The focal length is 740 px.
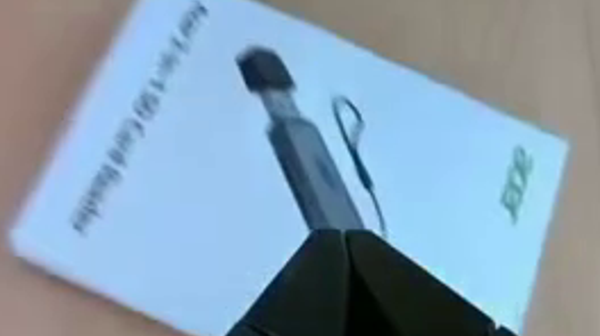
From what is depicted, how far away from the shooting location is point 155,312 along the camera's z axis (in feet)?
0.525

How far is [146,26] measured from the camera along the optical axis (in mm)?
181

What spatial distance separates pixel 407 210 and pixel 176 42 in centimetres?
7.0

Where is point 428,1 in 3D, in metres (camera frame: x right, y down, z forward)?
(0.038, -0.050, 0.221)

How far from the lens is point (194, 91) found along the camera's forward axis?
0.178 m

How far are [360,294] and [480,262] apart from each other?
101 millimetres

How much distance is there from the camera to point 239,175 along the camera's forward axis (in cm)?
17.4

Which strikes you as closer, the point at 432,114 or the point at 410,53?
the point at 432,114

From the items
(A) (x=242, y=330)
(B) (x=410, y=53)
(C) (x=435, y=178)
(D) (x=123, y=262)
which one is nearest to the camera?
(A) (x=242, y=330)

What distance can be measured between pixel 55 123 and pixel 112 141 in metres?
0.024

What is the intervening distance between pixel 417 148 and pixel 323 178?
0.086 ft

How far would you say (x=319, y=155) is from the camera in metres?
0.180

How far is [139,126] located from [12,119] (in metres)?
0.037

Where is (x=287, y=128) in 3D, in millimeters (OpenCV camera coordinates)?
(-3, -10, 180)

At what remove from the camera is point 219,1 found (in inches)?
7.41

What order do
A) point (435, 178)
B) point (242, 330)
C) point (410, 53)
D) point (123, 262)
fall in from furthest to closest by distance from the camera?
point (410, 53) → point (435, 178) → point (123, 262) → point (242, 330)

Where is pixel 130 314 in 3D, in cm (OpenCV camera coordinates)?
(-4.0, 3.5, 17.3)

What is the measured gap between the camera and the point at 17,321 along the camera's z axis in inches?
6.60

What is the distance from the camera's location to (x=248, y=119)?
17.9 centimetres

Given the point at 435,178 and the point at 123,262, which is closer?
the point at 123,262

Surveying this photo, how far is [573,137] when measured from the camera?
0.711 feet

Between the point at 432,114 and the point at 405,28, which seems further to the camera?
the point at 405,28

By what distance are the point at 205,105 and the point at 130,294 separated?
0.048 meters
